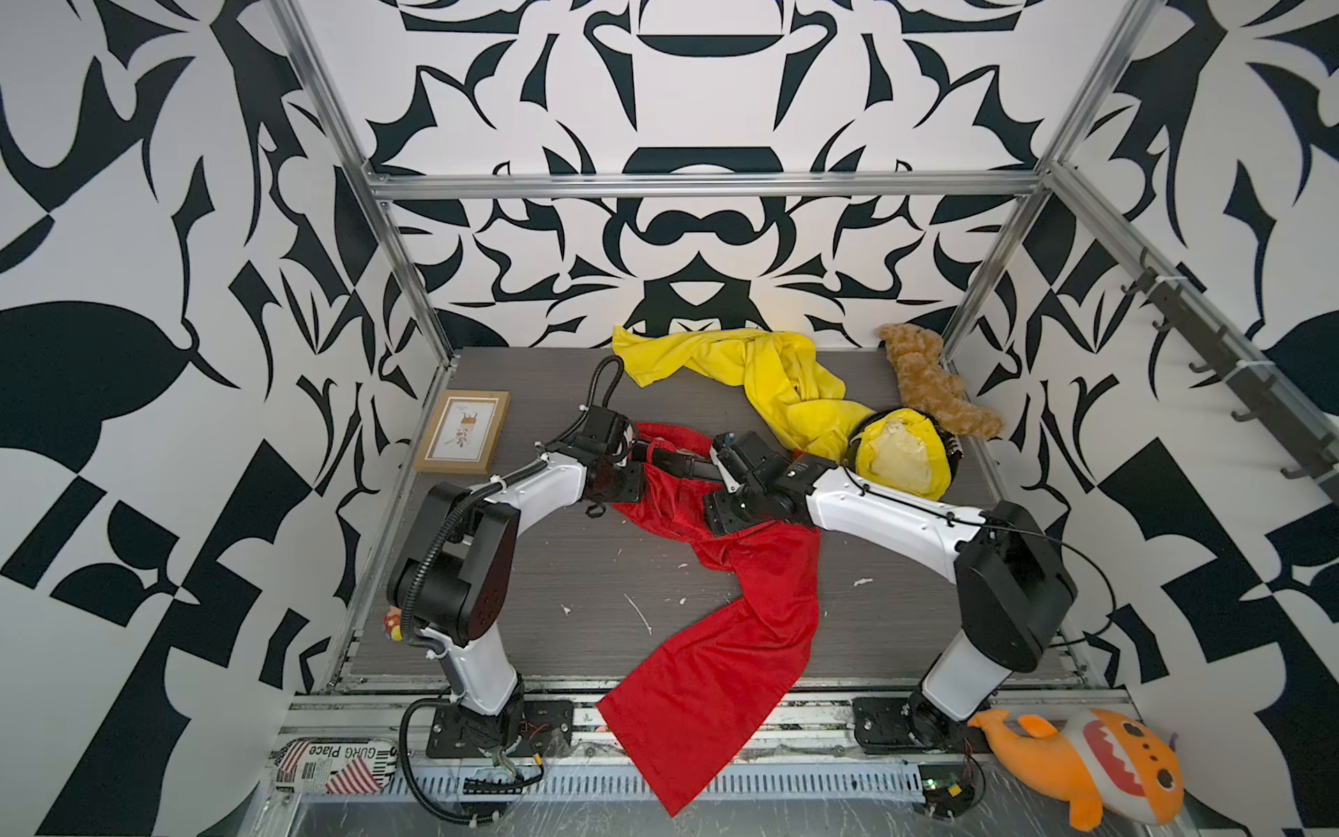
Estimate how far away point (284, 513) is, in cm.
77.4
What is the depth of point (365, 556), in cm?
96.8
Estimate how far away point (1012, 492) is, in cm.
105.0
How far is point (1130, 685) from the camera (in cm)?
78.0
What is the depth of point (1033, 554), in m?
0.476
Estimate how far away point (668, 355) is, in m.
1.197
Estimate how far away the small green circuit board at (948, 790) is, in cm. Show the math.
Edge pixels: (923, 791), (974, 788)
True size ~ 6.7 cm
Apparent size = sqrt((974 - 923)**2 + (791 - 788)**2) = 51 px
Focal length ~ 530 px
Depth = focal length * true size / apparent size = 530 * 6.7 / 51 = 69.6 cm
